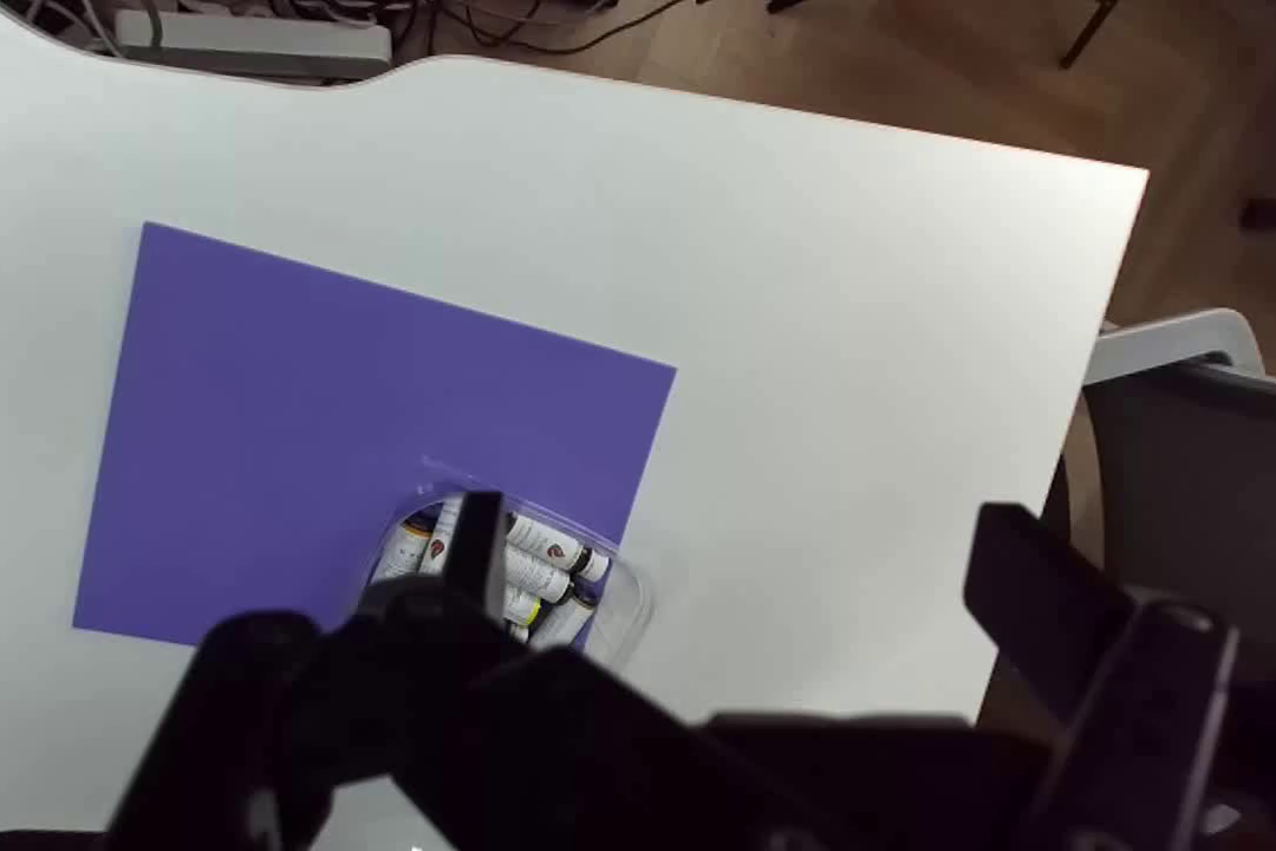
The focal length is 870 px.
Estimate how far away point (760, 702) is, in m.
0.67
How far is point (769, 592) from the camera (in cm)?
64.1
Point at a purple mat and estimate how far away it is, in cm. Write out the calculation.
Position in the image: (314, 414)
Edges: (108, 425), (627, 522)
Size in the image = sqrt((627 - 108)^2 + (522 - 425)^2) = 528 px
Actual size ≈ 32.6 cm
Distance = focal length * actual size / size in the image = 870 * 32.6 / 528 = 53.7 cm
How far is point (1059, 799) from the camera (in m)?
0.07
